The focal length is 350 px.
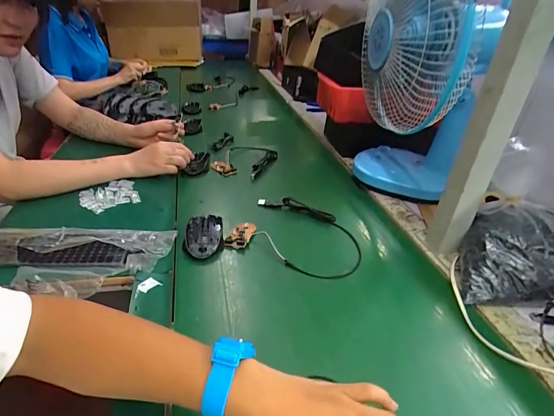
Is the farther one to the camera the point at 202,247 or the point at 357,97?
the point at 357,97

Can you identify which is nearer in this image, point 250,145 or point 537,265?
point 537,265

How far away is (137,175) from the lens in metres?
0.751

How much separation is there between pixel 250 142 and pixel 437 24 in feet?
1.865

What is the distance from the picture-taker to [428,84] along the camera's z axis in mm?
602

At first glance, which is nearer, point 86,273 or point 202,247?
point 86,273

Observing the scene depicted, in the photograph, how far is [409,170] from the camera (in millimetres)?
767

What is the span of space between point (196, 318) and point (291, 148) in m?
0.734

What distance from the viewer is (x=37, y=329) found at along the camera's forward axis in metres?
0.294

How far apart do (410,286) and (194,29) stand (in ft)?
5.062

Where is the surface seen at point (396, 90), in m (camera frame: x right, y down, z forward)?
(0.238, -0.237, 0.738)

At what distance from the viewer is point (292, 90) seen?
1484 millimetres

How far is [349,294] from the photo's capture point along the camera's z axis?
0.543 m

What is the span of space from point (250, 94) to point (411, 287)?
46.93 inches

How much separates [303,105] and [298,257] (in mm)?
787

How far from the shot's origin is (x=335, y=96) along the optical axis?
84.9cm

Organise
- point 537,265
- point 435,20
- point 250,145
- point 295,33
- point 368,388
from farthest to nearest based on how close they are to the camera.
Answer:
point 295,33
point 250,145
point 435,20
point 537,265
point 368,388

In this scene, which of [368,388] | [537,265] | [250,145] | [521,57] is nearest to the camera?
[368,388]

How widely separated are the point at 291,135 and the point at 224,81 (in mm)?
706

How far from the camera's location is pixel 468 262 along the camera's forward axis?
0.538 meters

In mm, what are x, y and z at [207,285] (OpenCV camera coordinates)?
(-99, 109, 489)

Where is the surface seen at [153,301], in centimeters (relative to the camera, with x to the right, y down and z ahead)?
(-16.9, 12.7, 46.8)

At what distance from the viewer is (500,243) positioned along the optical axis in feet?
1.727
